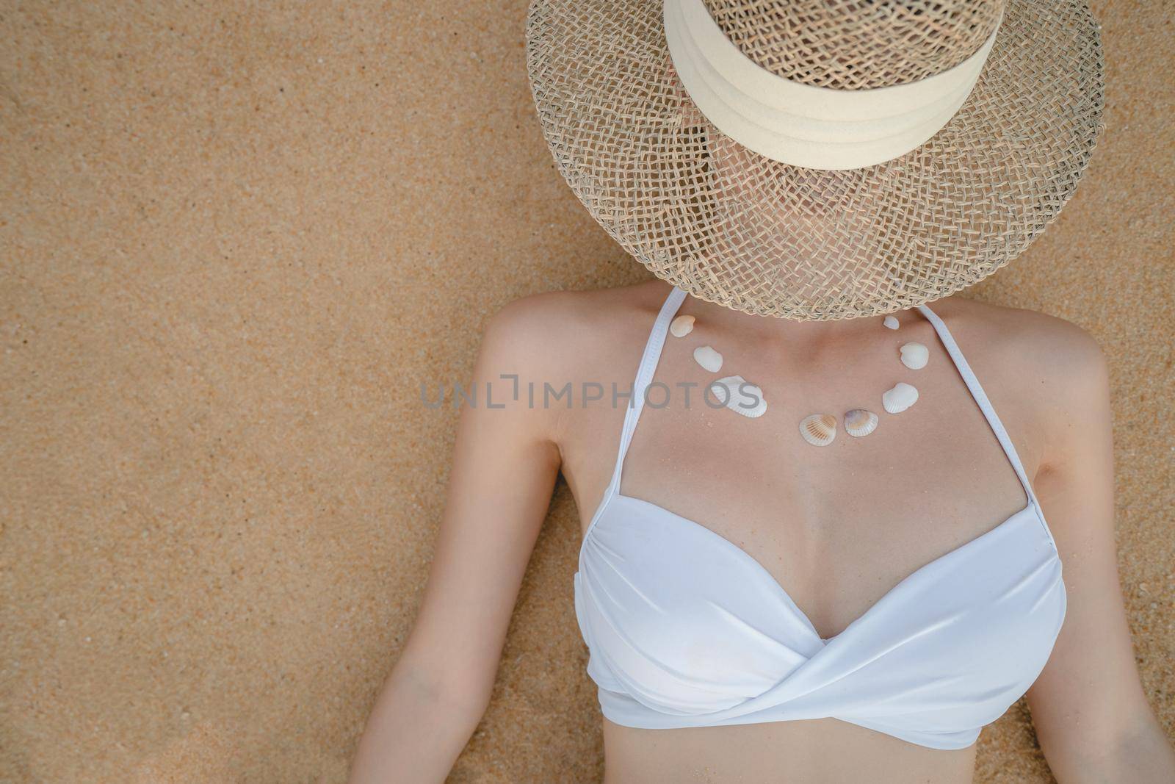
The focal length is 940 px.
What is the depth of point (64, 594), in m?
0.718
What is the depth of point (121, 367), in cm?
72.0
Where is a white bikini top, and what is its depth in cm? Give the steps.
Pixel: (772, 654)
Opposite edges: (575, 601), (1057, 633)
Size in the image = √((1057 − 575)² + (633 − 601)²) = 483 px
Real size ≈ 29.5 cm
Depth = focal length × real size / size in the image = 940 × 29.5 / 483 = 57.4 cm
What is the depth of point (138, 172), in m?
0.720
